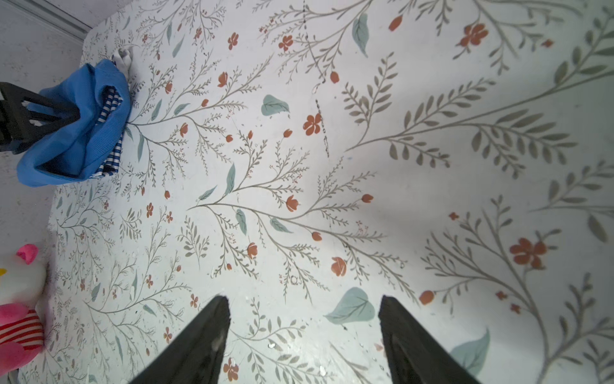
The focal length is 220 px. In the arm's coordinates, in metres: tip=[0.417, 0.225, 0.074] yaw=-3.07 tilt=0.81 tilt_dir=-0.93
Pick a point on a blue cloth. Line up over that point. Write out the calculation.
Blue cloth: at (65, 157)
Spot straight below the gripper: (345, 282)
Gap right in the picture ≈ -0.380 m
Gap up in the picture ≈ 0.127 m
Picture right, in the arm's axes = (cos(yaw), sin(yaw)) = (cos(-3.07), sin(-3.07)) = (-0.997, -0.072)
Picture up, in the arm's axes = (-sin(yaw), cos(yaw)) = (0.072, -0.997)
Move = gap right * picture right + gap up * picture up = -0.380 * (-0.997, -0.072) + 0.127 * (0.072, -0.997) = (0.388, -0.099) m
Target = tip + move = (0.417, 0.225) + (0.388, -0.099) = (0.805, 0.126) m
Length of the move = sqrt(0.388^2 + (-0.099)^2) = 0.400 m
Lined up to begin with (within 0.02 m)? 0.400 >= 0.02, so no
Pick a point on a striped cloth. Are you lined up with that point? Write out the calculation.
Striped cloth: at (109, 167)
Spot straight below the gripper: (345, 282)
Gap right in the picture ≈ -0.355 m
Gap up in the picture ≈ 0.122 m
Picture right, in the arm's axes = (cos(yaw), sin(yaw)) = (cos(-3.07), sin(-3.07)) = (-0.997, -0.072)
Picture up, in the arm's axes = (-sin(yaw), cos(yaw)) = (0.072, -0.997)
Move = gap right * picture right + gap up * picture up = -0.355 * (-0.997, -0.072) + 0.122 * (0.072, -0.997) = (0.363, -0.096) m
Target = tip + move = (0.417, 0.225) + (0.363, -0.096) = (0.780, 0.129) m
Length of the move = sqrt(0.363^2 + (-0.096)^2) = 0.375 m
Lined up (within 0.02 m)? 0.375 >= 0.02, so no
